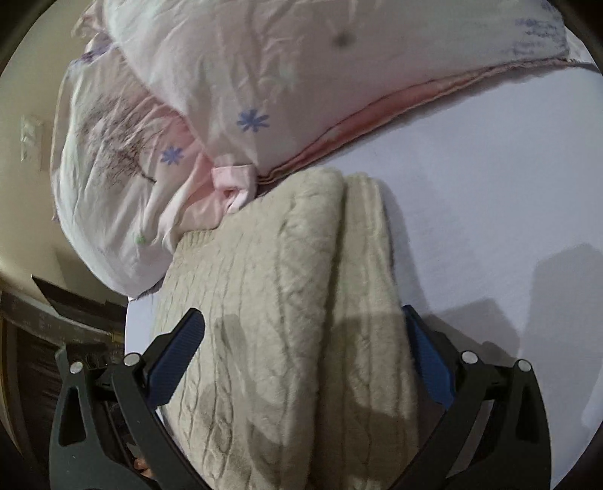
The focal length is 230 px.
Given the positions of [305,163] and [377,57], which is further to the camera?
[305,163]

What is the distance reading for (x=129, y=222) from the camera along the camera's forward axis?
0.27 m

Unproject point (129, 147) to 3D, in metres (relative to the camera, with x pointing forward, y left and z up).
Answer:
(0.211, 0.213, 0.124)

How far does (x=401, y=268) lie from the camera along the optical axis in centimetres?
11.9

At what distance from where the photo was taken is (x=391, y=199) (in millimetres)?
136

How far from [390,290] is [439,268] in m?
0.03

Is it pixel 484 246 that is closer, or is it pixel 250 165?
pixel 484 246

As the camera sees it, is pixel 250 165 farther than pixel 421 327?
Yes

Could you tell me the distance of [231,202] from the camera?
9.02 inches

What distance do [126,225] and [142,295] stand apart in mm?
209

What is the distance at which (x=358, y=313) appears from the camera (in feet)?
0.34

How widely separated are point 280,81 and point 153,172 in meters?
0.20

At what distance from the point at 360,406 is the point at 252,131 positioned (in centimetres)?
20.8

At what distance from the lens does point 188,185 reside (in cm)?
24.7

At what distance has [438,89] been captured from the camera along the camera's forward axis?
12.3 cm

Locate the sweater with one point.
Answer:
(286, 320)

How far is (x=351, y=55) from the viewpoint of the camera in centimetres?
11.7

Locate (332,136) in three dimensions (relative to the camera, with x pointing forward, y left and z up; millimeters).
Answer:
(177, -28, 93)
